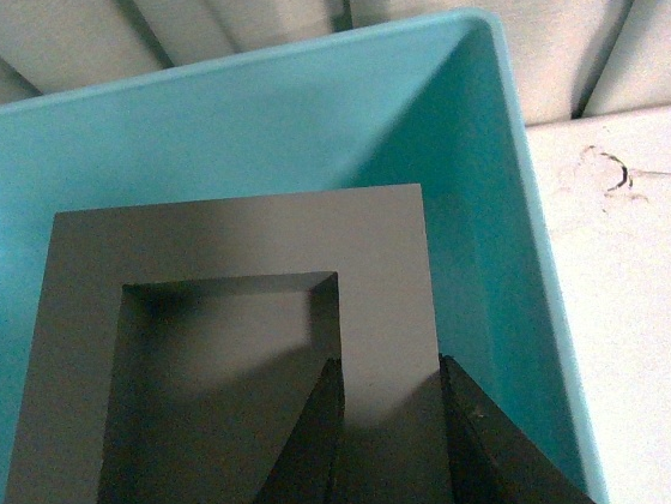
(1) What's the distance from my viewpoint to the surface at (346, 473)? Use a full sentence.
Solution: In this image, the depth of the surface at (346, 473) is roughly 8.6 centimeters.
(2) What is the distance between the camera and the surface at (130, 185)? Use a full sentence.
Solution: From where the picture was taken, the surface at (130, 185) is about 25.4 centimeters away.
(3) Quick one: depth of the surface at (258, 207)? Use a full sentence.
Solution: The surface at (258, 207) lies at roughly 10.7 centimeters from the camera.
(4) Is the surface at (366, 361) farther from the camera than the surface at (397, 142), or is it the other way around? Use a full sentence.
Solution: Of the surface at (366, 361) and the surface at (397, 142), the camera is farther from the surface at (397, 142).
